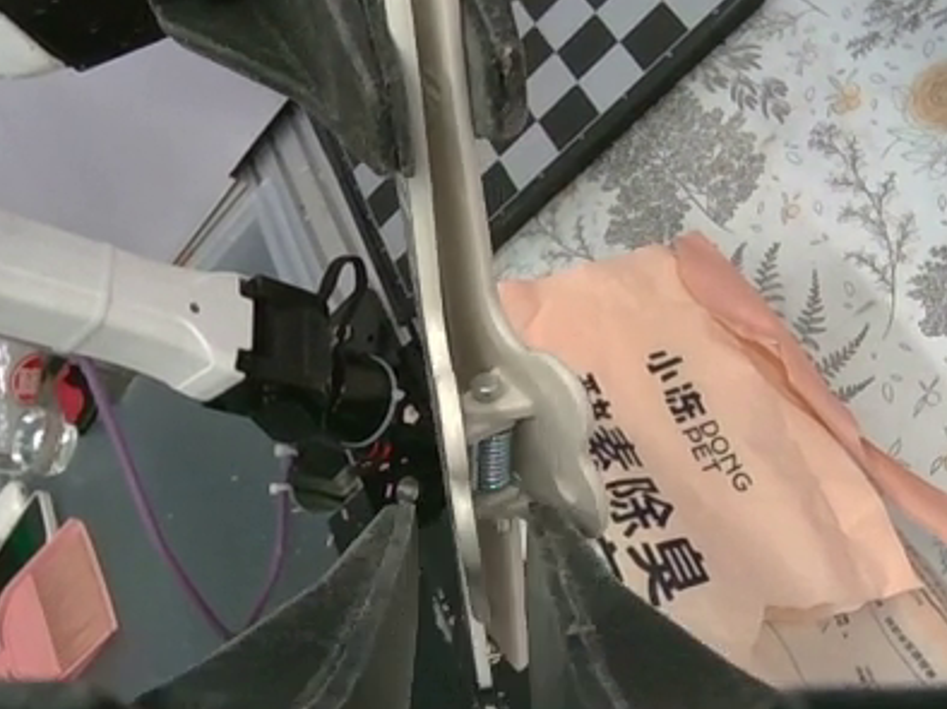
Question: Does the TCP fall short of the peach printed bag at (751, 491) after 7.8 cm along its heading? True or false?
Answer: true

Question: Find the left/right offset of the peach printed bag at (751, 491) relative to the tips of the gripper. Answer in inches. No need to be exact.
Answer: 4 in to the right, roughly.

